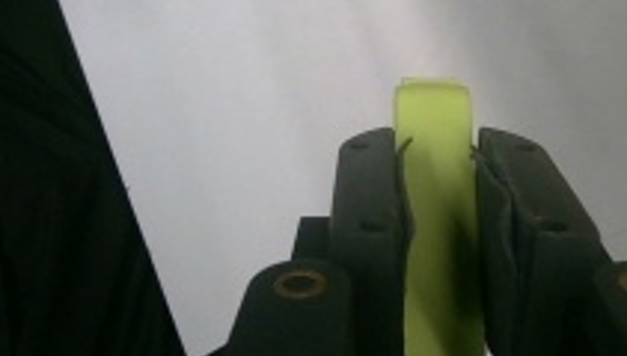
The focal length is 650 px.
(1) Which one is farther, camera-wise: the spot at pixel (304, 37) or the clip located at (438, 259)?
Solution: The spot at pixel (304, 37)
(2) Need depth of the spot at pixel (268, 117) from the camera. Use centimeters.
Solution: About 36.0 centimeters
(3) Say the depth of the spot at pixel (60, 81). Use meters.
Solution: About 0.434 meters
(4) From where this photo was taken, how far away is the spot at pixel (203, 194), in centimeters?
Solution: About 36.2 centimeters
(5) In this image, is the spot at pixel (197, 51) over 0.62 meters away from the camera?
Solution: No
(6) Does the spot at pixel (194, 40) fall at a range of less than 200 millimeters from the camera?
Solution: No
